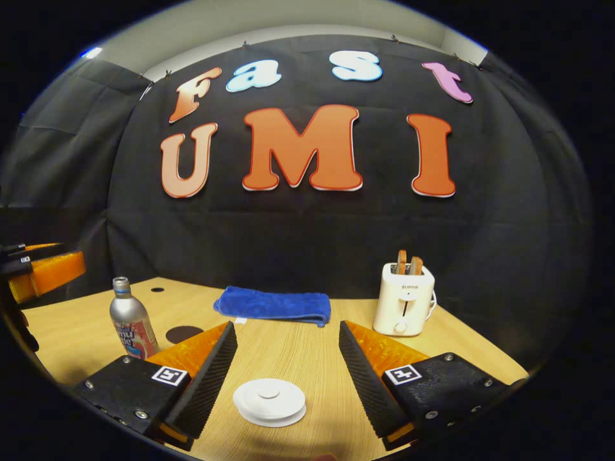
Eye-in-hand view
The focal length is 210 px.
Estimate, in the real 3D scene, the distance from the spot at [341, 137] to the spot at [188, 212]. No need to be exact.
Close to 598 mm.
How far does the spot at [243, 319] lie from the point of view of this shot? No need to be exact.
486 mm from the camera.
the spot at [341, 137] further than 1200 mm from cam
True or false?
False.
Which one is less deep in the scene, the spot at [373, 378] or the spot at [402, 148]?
The spot at [373, 378] sits closer.
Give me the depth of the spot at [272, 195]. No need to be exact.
That's 604 mm.
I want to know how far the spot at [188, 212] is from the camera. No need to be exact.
Depth: 650 mm.
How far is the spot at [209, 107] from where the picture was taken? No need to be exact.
Roughly 603 mm.
